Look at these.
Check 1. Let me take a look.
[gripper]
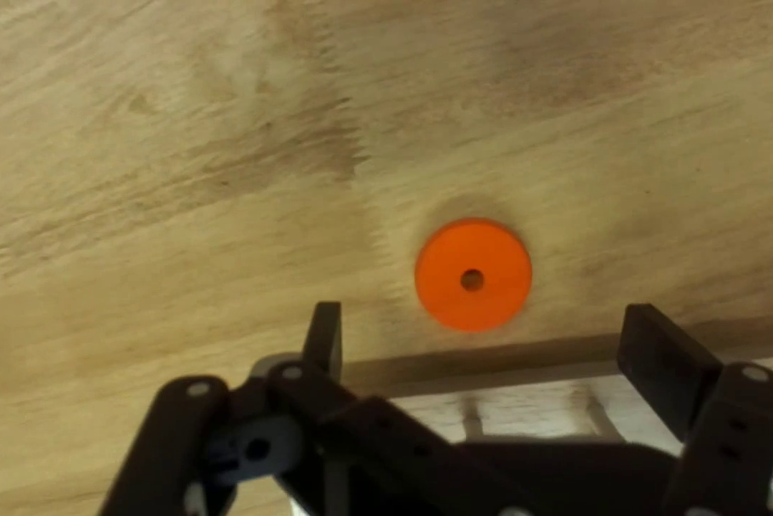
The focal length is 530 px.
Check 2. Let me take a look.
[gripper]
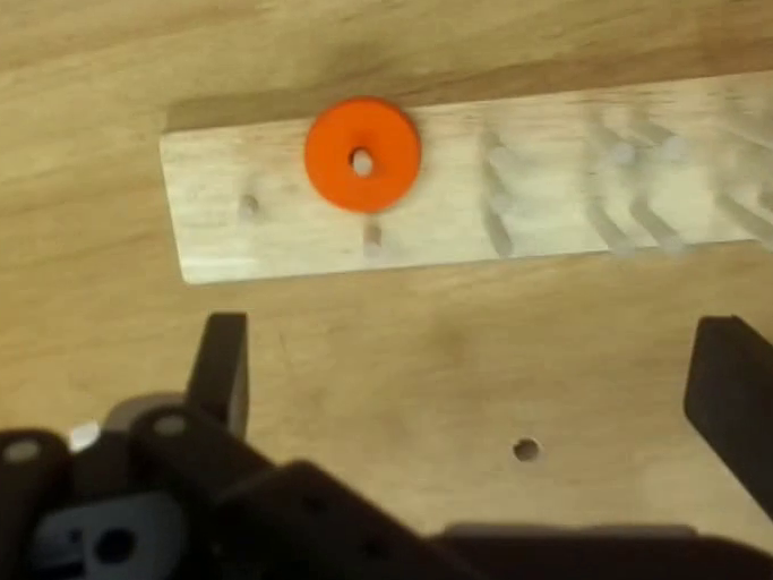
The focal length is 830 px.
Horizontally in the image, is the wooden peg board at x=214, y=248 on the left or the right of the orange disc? left
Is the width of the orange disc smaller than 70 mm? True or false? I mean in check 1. True.
